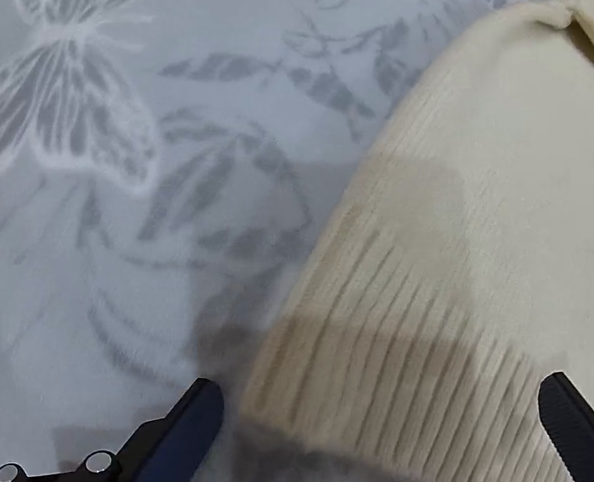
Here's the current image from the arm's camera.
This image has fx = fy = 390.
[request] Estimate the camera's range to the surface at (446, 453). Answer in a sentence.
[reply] The depth is 4.3 inches.
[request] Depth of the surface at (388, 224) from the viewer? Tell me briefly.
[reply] 4.7 inches.
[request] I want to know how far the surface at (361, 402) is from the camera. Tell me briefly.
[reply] Approximately 4.1 inches.
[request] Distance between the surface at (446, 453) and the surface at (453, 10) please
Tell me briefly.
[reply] Roughly 8.7 inches in a straight line.
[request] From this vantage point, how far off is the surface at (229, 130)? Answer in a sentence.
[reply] The depth is 5.0 inches.
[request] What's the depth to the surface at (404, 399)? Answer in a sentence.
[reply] It's 4.3 inches away.
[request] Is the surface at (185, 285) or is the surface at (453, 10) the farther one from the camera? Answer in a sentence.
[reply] The surface at (453, 10) is the farther one.
